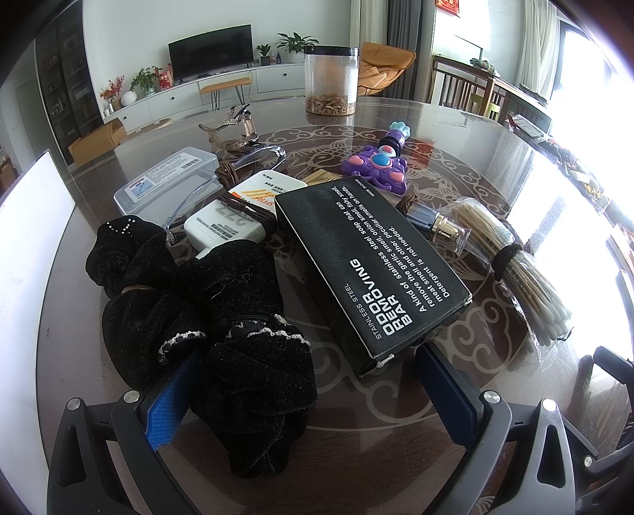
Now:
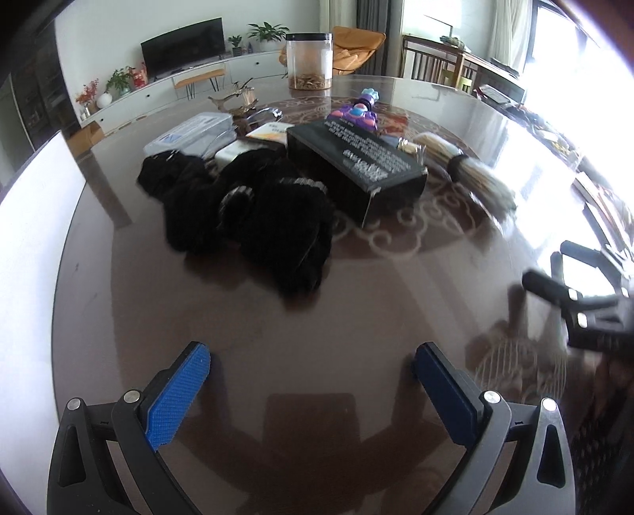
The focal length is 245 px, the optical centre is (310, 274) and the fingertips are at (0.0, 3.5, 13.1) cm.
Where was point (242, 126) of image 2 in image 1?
[228, 175]
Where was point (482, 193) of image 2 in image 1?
[529, 305]
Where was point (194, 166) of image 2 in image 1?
[148, 252]
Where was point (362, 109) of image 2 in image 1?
[389, 155]
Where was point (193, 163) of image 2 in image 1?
[150, 244]
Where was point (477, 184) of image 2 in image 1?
[525, 293]
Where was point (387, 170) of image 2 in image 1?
[412, 308]
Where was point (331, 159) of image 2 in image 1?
[330, 278]
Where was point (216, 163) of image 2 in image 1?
[185, 235]
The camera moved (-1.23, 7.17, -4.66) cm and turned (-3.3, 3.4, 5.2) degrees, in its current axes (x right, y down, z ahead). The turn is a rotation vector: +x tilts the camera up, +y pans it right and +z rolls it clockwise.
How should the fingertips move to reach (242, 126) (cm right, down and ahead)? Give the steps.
Same point in image 1: (228, 175)
Lens distortion: too large to triangulate
Depth ≈ 21.3 cm
Right of the camera ≈ -7.0 cm
Down from the camera ≈ -15.3 cm
Offset = (right, down, depth) - fingertips = (-7.0, -15.3, 21.3) - (0.0, 3.5, 13.1) = (-7.0, -18.8, 8.2) cm
If I closed now, would that point be between the fingertips? no
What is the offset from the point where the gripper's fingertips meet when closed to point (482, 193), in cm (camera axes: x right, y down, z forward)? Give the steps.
Same point in image 1: (529, 305)
Lens distortion: too large to triangulate
Depth ≈ 15.9 cm
Right of the camera ≈ 14.3 cm
Down from the camera ≈ -6.8 cm
Offset = (right, down, depth) - fingertips = (14.3, -6.8, 15.9) - (0.0, 3.5, 13.1) = (14.3, -10.3, 2.8) cm
If I closed now, would that point be between the fingertips? no
